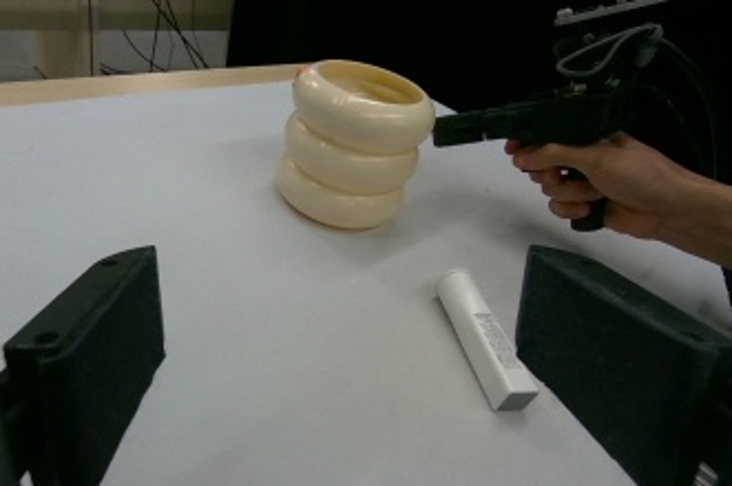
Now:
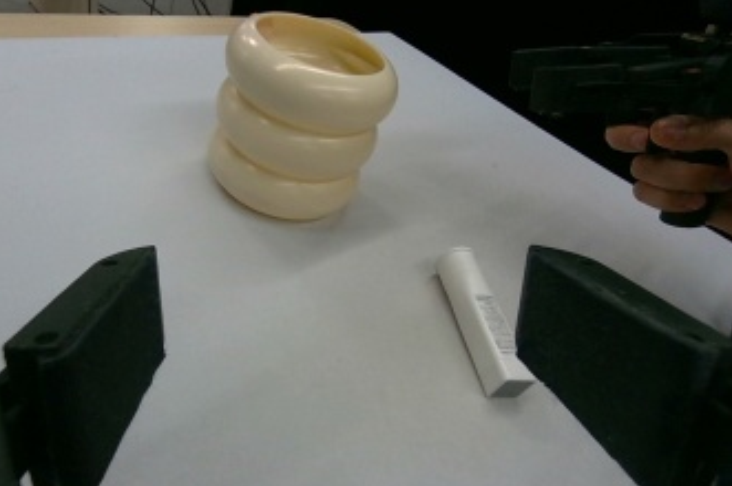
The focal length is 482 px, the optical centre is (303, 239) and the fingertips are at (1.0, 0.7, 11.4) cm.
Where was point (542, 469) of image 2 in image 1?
[553, 479]
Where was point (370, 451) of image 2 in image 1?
[382, 469]
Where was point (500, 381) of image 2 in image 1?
[505, 394]
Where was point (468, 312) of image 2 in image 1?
[469, 329]
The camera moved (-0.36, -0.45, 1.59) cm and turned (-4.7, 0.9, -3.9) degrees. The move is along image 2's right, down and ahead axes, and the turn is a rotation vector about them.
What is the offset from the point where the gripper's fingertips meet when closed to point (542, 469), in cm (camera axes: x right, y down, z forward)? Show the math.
Same point in image 1: (553, 479)
Lens distortion: small
With the camera's turn undone = (553, 479) rotated by (4.7, -0.9, 3.9) degrees = (520, 445)
Shift in y = 445 - 469 = -24 px
Pixels from centre = 445 - 239 = 206 px
Depth = (focal length · move down - pixels from centre · move ahead) / shift = (482 · (-0.45) - 206 · 1.59) / (-24) = (-216.9 - 327.54) / (-24) = -544.44 / (-24) = 22.7 cm
Right of the camera ≈ 11.4 cm
Down from the camera ≈ 11.0 cm
From the fingertips = (right, down, depth) - fingertips = (11.4, 11.0, 22.7) - (1.0, 0.7, 11.4) = (10.4, 10.3, 11.3) cm
Between the fingers? no
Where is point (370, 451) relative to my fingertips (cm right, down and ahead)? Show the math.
Same point in image 1: (382, 469)
Lens distortion: small
With the camera's turn undone = (382, 469) rotated by (4.7, -0.9, 3.9) degrees = (358, 426)
Shift in y = 426 - 451 = -25 px
Pixels from centre = 426 - 239 = 187 px
Depth = (focal length · move down - pixels from centre · move ahead) / shift = (482 · (-0.45) - 187 · 1.59) / (-25) = (-216.9 - 297.33) / (-25) = -514.23 / (-25) = 20.6 cm
Right of the camera = (x - centre x) · depth / focal length = (370 - 303) · 20.6 / 482 = 2.9 cm
Down from the camera = (y - centre y) · depth / focal length = (451 - 239) · 20.6 / 482 = 9.1 cm
From the fingertips = (right, down, depth) - fingertips = (2.9, 9.1, 20.6) - (1.0, 0.7, 11.4) = (1.9, 8.4, 9.2) cm
Between the fingers? no
